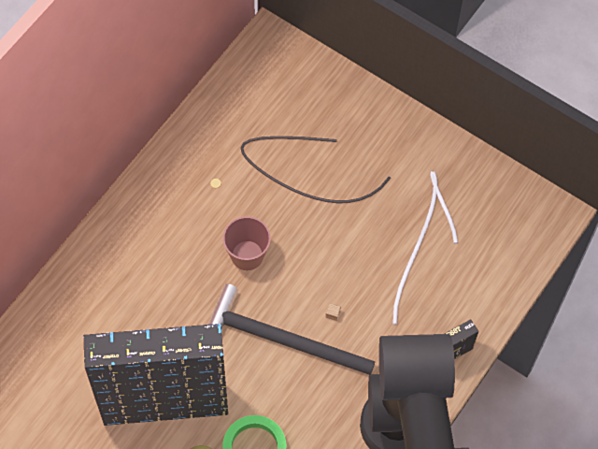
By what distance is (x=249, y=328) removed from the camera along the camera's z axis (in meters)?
2.605

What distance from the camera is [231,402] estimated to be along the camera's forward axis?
2.573 m

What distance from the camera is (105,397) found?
242.0 centimetres

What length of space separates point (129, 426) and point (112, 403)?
11.3 cm

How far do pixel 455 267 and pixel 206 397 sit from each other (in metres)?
0.516

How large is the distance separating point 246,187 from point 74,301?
36.9 cm

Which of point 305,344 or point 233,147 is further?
point 233,147

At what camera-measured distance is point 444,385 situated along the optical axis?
85.36 inches

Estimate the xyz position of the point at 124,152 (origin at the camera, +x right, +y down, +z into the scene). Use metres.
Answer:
(-0.319, -0.133, 2.798)

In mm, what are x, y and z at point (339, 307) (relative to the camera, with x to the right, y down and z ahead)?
(70, 142, 2625)

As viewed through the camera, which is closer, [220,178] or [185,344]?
[185,344]

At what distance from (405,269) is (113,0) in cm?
70.0

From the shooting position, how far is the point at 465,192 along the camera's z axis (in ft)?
9.006

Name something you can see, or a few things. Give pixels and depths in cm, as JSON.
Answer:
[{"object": "hammer", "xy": [283, 335], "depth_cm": 259.8}]

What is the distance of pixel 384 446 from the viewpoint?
2508mm

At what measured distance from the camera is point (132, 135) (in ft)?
9.134

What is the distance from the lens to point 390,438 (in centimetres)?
250.9

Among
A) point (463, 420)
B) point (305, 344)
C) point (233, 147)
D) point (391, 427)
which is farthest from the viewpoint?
point (463, 420)
